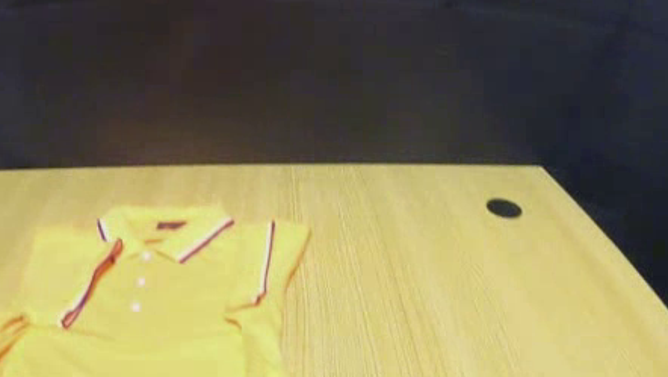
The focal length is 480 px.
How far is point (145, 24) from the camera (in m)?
0.592
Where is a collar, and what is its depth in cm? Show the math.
Location: (127, 220)
Edge pixels: (100, 233), (218, 233)
Size in the image = 218 - 100 = 118 px
True size ≈ 14.9 cm
Depth = focal length × true size / size in the image = 480 × 14.9 / 118 = 60.6 cm
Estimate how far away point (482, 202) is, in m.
0.636
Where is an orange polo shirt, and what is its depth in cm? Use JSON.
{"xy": [135, 333], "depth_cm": 42.6}
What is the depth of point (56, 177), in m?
0.750
